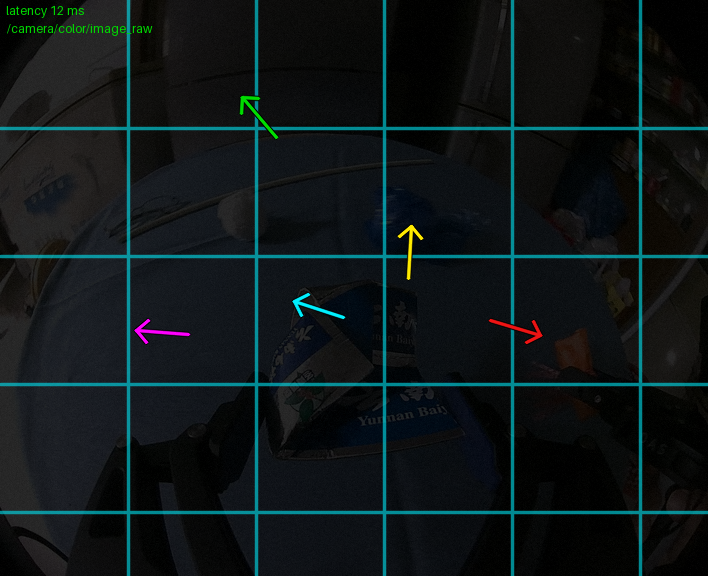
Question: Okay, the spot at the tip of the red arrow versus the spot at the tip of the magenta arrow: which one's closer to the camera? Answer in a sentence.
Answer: Of the spot at the tip of the red arrow and the spot at the tip of the magenta arrow, the one in front from the camera's view is the spot at the tip of the magenta arrow.

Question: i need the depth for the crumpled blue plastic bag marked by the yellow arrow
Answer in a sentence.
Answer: Along the camera's viewing axis, the crumpled blue plastic bag marked by the yellow arrow is 23.9 centimeters out.

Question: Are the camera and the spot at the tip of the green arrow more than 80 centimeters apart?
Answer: Nope

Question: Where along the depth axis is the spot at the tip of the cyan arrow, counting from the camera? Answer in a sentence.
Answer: The camera depth at the spot at the tip of the cyan arrow is 22.8 centimeters.

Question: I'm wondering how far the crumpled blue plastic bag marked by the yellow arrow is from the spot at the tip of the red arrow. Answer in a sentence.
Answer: The vector from the spot at the tip of the red arrow to the crumpled blue plastic bag marked by the yellow arrow has a length of 17.4 centimeters.

